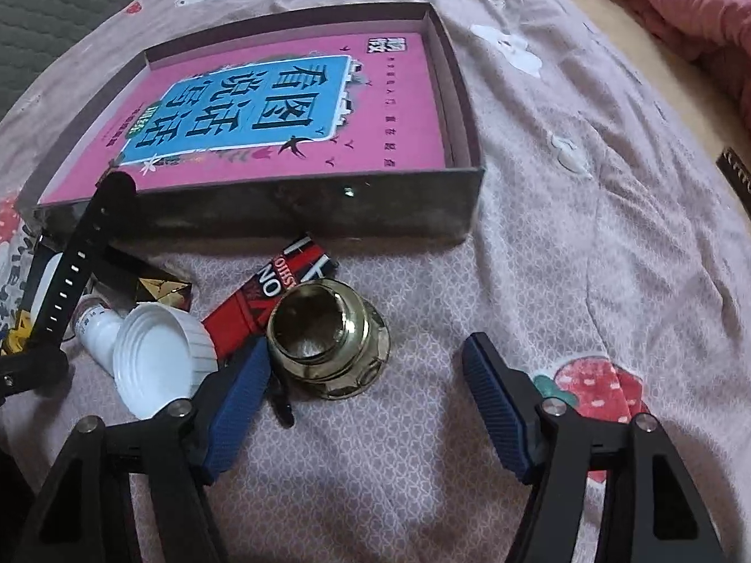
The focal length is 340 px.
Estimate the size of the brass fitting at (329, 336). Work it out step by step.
True size ≈ 3.8 cm
Edge pixels: (292, 382), (362, 298)
Apparent size = sqrt((362 - 292)^2 + (382 - 298)^2) = 109 px
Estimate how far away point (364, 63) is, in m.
0.231
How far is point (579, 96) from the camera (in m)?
0.213
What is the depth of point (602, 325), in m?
0.119
